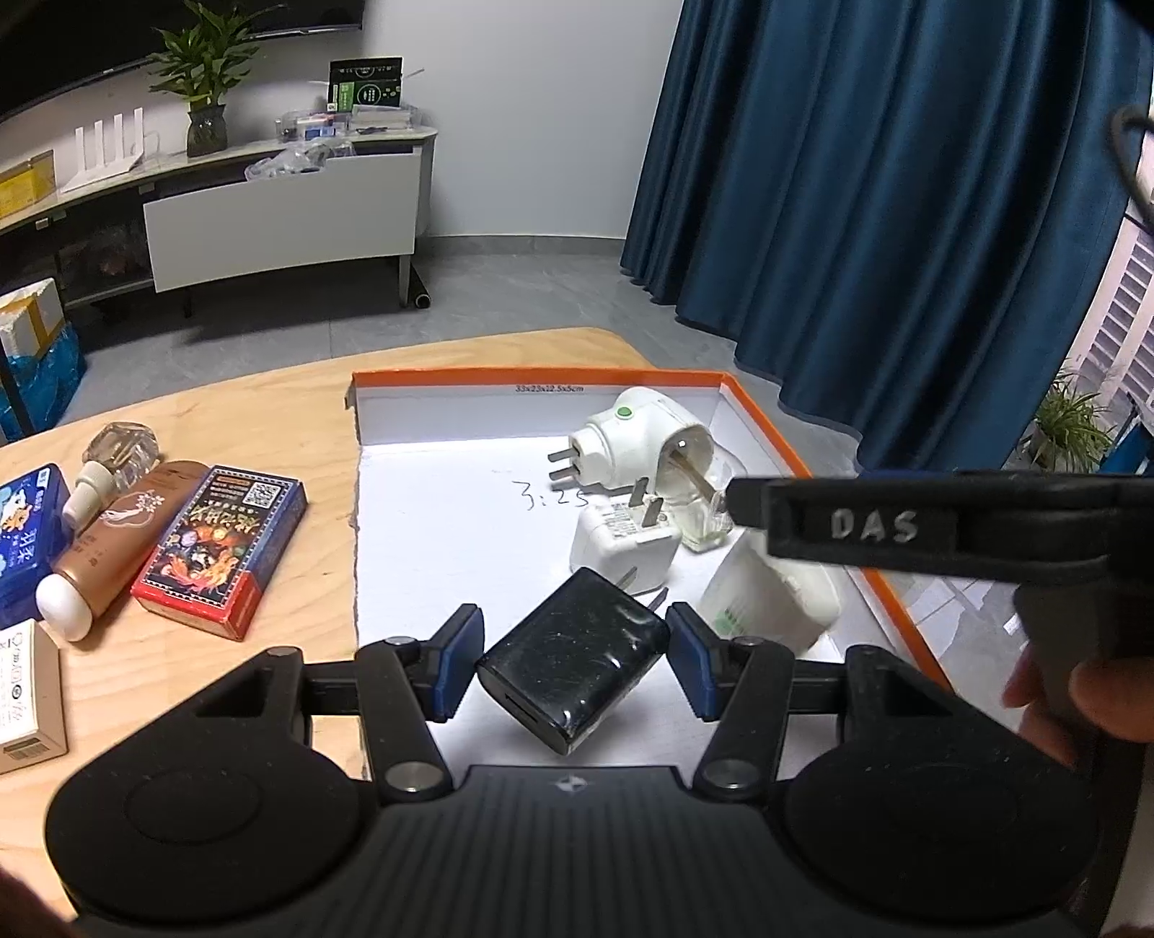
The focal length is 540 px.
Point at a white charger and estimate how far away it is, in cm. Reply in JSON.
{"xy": [624, 542], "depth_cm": 21.5}
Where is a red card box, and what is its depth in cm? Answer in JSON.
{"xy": [217, 553], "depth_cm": 20.0}
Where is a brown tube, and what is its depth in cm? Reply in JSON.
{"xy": [116, 542], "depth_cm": 18.3}
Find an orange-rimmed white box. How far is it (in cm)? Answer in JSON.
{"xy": [462, 434], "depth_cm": 30.1}
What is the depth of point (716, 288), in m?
1.35
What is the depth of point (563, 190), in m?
1.53
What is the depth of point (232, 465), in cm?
26.5
